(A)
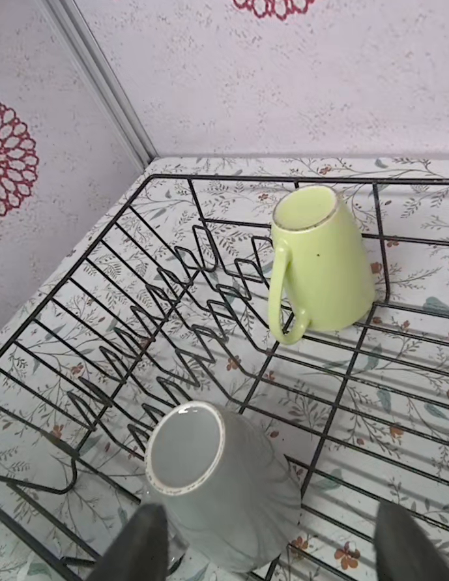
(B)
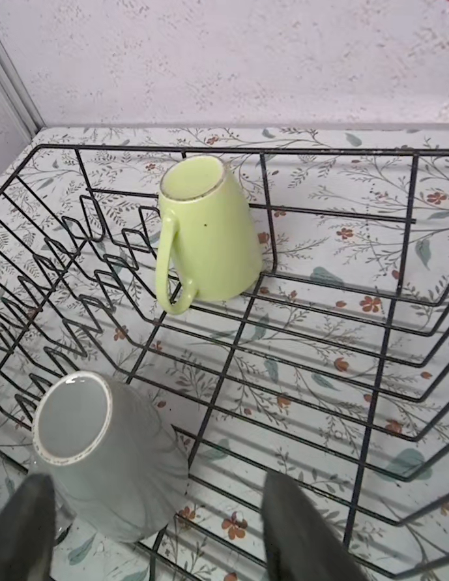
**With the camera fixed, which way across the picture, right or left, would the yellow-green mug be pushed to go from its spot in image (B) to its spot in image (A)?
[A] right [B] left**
A

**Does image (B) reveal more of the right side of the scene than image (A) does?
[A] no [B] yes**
B

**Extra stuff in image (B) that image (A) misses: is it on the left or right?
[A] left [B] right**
B

